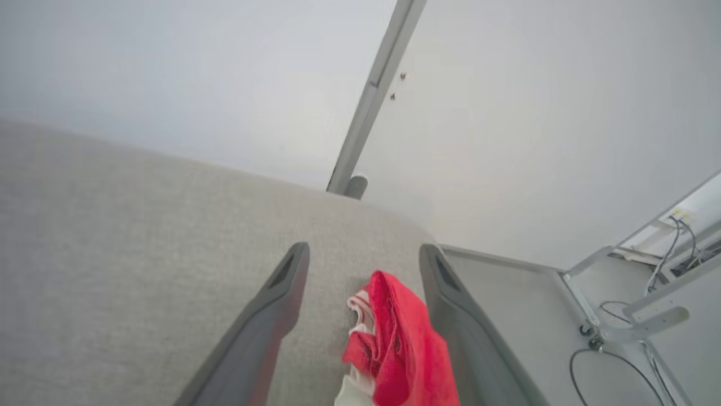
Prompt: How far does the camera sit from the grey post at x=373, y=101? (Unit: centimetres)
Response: 54.7 centimetres

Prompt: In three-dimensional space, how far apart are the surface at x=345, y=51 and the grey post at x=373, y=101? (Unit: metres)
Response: 0.141 metres

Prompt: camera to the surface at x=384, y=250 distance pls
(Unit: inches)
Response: 13.8 inches

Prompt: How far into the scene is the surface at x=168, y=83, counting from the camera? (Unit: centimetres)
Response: 40.4 centimetres

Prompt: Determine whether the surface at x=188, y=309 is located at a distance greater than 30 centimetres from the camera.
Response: no

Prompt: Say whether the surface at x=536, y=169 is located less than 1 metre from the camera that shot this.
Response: yes

